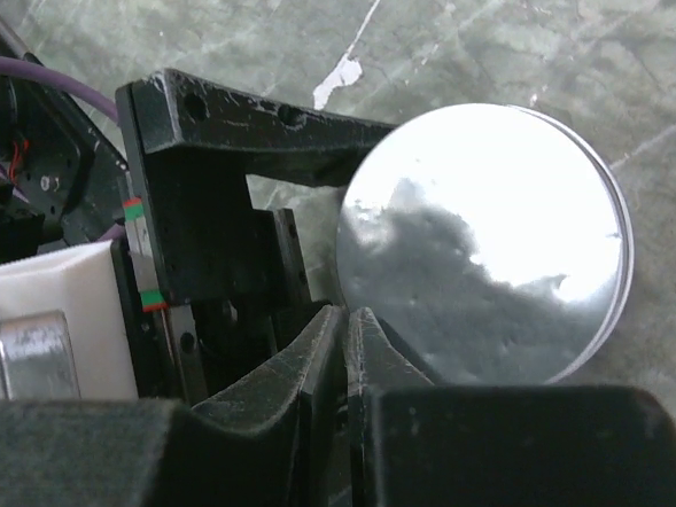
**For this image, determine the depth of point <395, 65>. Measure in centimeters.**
21.3 cm

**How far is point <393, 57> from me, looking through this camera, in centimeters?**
21.3 cm

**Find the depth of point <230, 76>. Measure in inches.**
10.6 in

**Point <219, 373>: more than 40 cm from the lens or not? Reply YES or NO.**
NO

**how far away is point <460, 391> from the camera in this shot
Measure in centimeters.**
3.4 cm

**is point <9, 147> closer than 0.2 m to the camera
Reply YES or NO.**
NO

